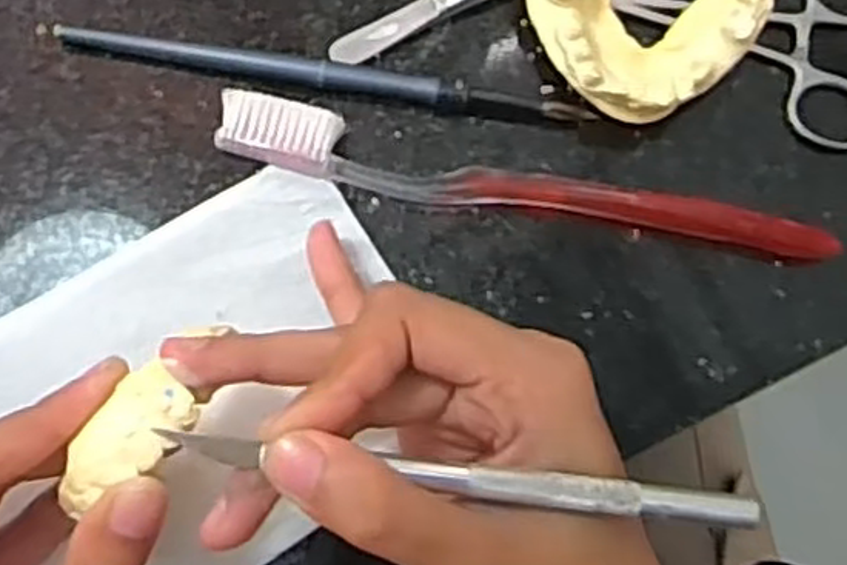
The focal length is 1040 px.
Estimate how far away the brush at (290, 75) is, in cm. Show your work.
Edge pixels: (53, 36), (594, 118)
True span across the line of sight ≈ 17.1 cm
Apparent span = √((594 - 53)² + (118 - 36)²) = 547 px
Distance from the camera = focal length × true span / apparent span = 1040 × 17.1 / 547 = 32.5 cm
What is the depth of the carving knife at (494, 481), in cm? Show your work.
Edge pixels: (187, 451), (760, 515)
True span across the line of sight ≈ 13.4 cm
Apparent span = √((760 - 187)² + (515 - 451)²) = 577 px
Distance from the camera = focal length × true span / apparent span = 1040 × 13.4 / 577 = 24.2 cm
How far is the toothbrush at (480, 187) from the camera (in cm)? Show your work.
Edge pixels: (223, 112), (831, 258)
True span across the line of sight ≈ 19.1 cm
Apparent span = √((831 - 223)² + (258 - 112)²) = 625 px
Distance from the camera = focal length × true span / apparent span = 1040 × 19.1 / 625 = 31.8 cm
